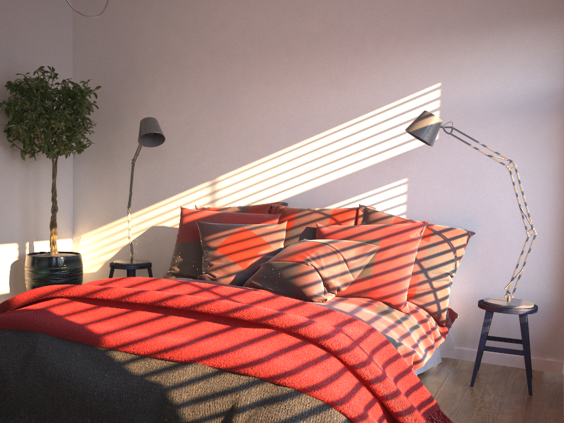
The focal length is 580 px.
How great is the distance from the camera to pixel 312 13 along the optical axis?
4.33 metres

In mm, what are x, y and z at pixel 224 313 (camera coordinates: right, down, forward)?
(-234, 417, 2368)

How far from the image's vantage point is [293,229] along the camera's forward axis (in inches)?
157

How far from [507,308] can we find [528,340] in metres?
0.40

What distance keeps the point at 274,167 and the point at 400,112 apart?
3.41 feet

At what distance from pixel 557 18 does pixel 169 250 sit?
10.9 feet

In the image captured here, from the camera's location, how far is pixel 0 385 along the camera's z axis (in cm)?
243

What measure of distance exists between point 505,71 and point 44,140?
3317 mm

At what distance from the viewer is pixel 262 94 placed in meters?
4.52

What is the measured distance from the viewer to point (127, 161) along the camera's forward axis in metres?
5.10

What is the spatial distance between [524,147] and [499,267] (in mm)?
787

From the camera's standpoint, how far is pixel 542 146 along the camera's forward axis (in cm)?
367

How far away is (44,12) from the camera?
16.5ft

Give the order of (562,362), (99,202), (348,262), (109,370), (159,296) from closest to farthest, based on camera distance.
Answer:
(109,370), (159,296), (348,262), (562,362), (99,202)

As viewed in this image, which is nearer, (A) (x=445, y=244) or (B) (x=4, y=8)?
(A) (x=445, y=244)

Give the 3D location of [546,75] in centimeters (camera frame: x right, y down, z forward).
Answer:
(166, -85, 366)

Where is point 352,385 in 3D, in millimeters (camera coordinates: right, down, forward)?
(252, 626, 2052)

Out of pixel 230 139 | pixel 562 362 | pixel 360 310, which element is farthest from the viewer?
pixel 230 139

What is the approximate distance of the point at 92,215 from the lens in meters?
5.28

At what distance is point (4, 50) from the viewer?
4.70 m

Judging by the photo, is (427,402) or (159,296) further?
(159,296)

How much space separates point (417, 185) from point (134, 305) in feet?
7.19

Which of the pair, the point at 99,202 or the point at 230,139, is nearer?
the point at 230,139
